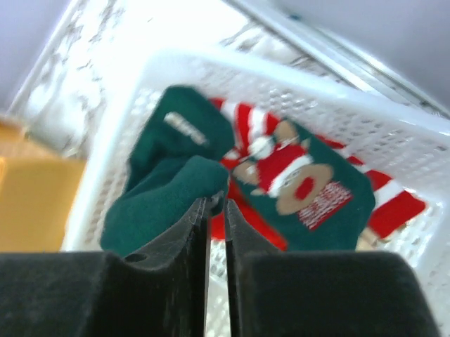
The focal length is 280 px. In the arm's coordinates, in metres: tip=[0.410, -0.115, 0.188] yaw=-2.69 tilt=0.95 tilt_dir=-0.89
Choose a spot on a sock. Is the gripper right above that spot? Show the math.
Sock: at (304, 189)
Going straight down, the gripper lands at: (255, 197)
Error right in the image: about 0.041 m
Error up in the image: about 0.007 m
Image right, in the arm's axes = (cos(yaw), sin(yaw)) = (cos(-2.69), sin(-2.69)) = (-0.900, -0.436)
Image up, in the arm's axes = (-sin(yaw), cos(yaw)) = (0.436, -0.900)
Move = error right * image right + error up * image up = 0.041 * (-0.900, -0.436) + 0.007 * (0.436, -0.900) = (-0.034, -0.024) m
Goal = tip + move = (0.410, -0.115) + (-0.034, -0.024) = (0.376, -0.139) m
Length of the move = sqrt((-0.034)^2 + (-0.024)^2) = 0.042 m
Lined up (within 0.02 m)? 0.042 >= 0.02, so no
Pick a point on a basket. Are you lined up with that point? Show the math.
Basket: at (403, 142)
Going straight down, the gripper lands at: (255, 197)
Error right in the image: about 0.111 m
Error up in the image: about 0.039 m
Image right, in the arm's axes = (cos(yaw), sin(yaw)) = (cos(-2.69), sin(-2.69)) = (-0.900, -0.436)
Image up, in the arm's axes = (-sin(yaw), cos(yaw)) = (0.436, -0.900)
Move = error right * image right + error up * image up = 0.111 * (-0.900, -0.436) + 0.039 * (0.436, -0.900) = (-0.083, -0.083) m
Goal = tip + move = (0.410, -0.115) + (-0.083, -0.083) = (0.327, -0.198) m
Length of the move = sqrt((-0.083)^2 + (-0.083)^2) = 0.117 m
Lined up (within 0.02 m)? 0.117 >= 0.02, so no
